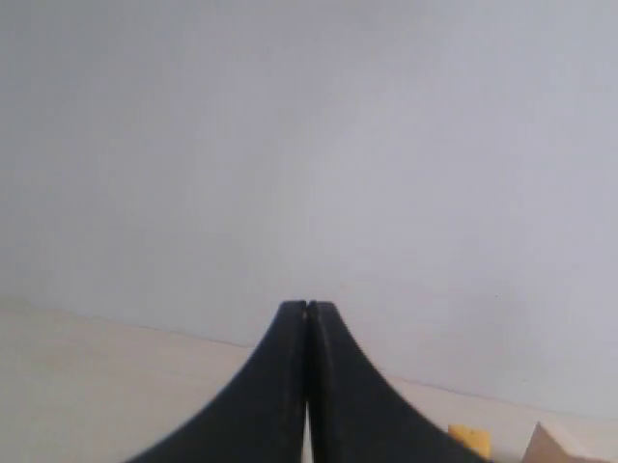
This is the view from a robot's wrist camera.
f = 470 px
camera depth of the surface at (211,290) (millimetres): 695
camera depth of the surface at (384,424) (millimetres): 67
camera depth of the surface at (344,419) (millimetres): 69
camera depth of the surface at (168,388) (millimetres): 569
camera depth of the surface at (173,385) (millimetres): 578
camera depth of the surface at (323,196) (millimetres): 674
